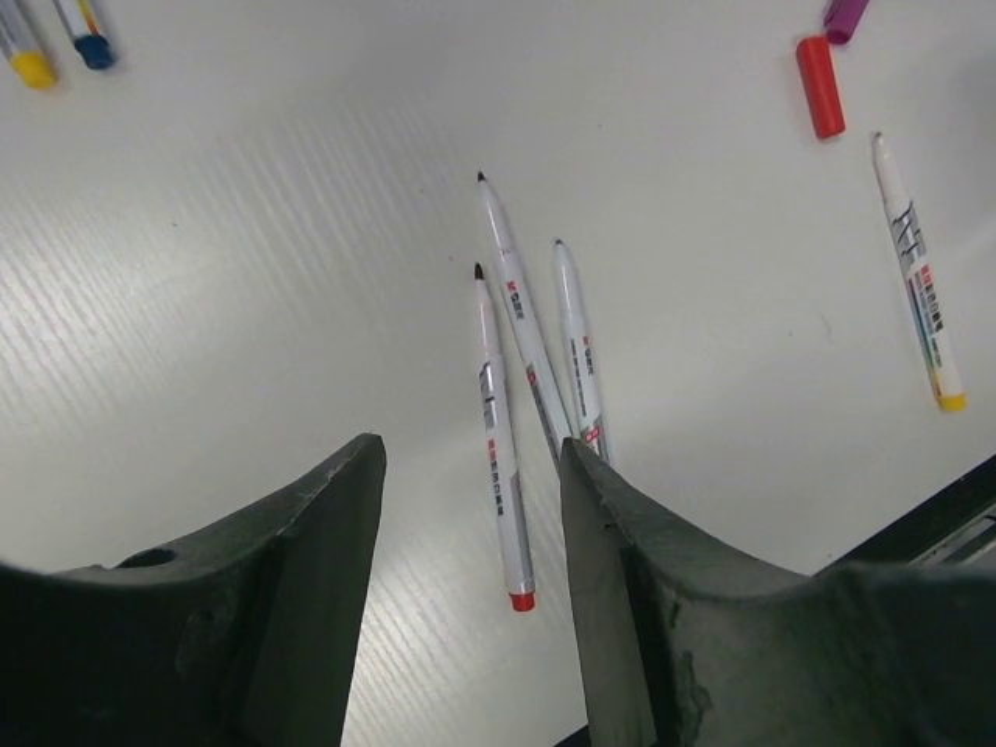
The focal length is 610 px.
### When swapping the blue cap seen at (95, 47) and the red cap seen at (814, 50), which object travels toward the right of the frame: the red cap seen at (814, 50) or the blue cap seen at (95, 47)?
the blue cap

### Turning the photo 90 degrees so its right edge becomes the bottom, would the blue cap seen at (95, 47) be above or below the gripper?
above

